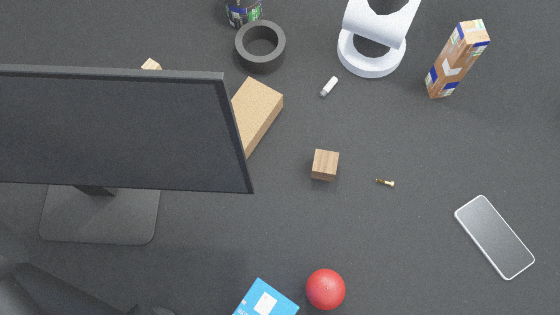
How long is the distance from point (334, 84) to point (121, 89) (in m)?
0.576

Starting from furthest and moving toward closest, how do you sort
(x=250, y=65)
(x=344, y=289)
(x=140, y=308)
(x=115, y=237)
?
(x=250, y=65) → (x=115, y=237) → (x=344, y=289) → (x=140, y=308)

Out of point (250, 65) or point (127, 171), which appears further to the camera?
point (250, 65)

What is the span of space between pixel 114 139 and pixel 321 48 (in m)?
0.563

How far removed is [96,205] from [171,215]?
0.144 m

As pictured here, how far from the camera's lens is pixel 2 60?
93.4 centimetres

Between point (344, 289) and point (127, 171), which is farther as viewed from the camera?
point (344, 289)

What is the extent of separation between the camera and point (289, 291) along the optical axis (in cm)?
76.0

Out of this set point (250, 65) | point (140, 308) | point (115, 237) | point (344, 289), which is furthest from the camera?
point (250, 65)

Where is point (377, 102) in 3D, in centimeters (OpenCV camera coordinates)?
(20.3, -11.4, 88.6)

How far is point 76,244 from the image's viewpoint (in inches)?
31.27

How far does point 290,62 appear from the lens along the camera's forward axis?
922mm

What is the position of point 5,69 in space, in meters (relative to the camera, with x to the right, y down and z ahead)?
(-0.236, -0.075, 0.365)

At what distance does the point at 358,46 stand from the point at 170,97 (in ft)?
1.885

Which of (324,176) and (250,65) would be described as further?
(250,65)

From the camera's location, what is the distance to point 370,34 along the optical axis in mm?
795

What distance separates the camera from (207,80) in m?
0.362

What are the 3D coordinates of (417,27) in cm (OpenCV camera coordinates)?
(30.8, -29.1, 94.9)

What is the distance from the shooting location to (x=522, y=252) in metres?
0.770

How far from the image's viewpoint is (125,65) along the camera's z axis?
92.5cm

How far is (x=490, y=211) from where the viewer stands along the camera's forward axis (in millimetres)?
796

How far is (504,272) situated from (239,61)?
661 mm

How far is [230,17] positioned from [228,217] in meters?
0.436
